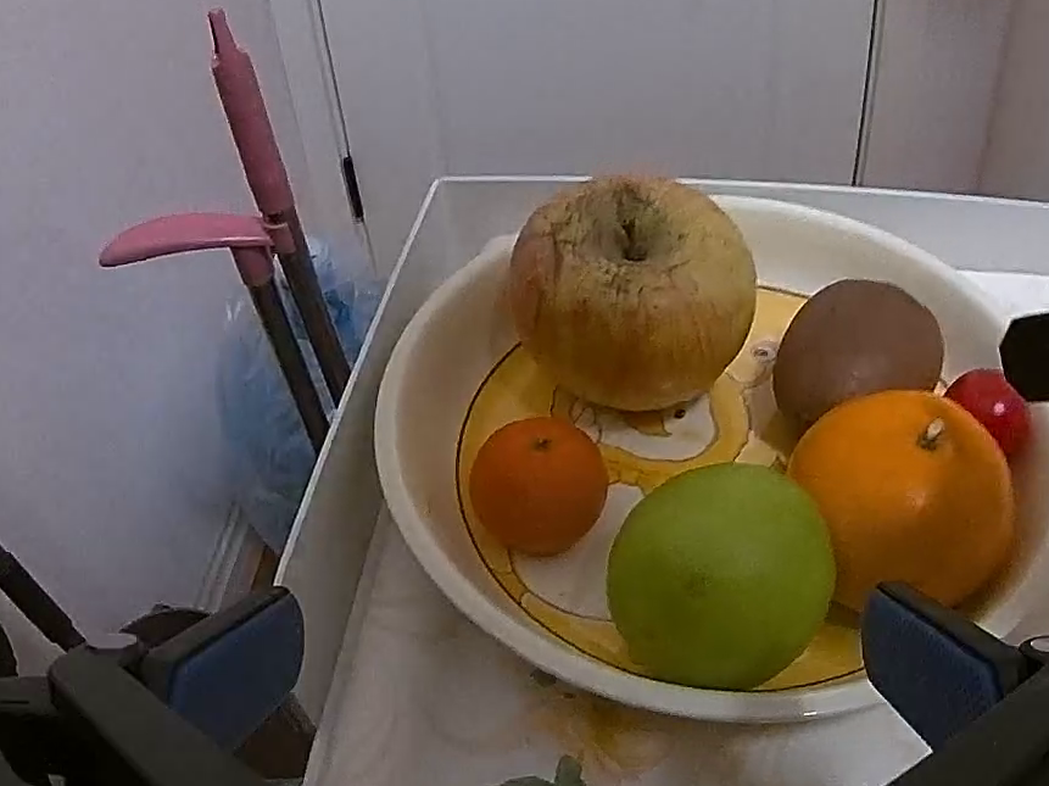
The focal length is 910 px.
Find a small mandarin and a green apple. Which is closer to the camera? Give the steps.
Small mandarin: at (537, 485), depth ≈ 23.1 cm
Green apple: at (718, 574), depth ≈ 18.8 cm
Comparison: 18.8 < 23.1
Answer: green apple
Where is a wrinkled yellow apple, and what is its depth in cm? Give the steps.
Location: (632, 288)
Edge pixels: (508, 279), (755, 310)
Size in the image = sqrt((755 - 508)^2 + (310 - 279)^2) = 249 px
True size ≈ 7.1 cm
Depth = focal length * true size / size in the image = 910 * 7.1 / 249 = 25.9 cm
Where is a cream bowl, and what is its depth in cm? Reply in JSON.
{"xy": [413, 397], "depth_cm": 26.0}
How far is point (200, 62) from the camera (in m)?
0.97
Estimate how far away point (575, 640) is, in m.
0.23
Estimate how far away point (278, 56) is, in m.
1.18
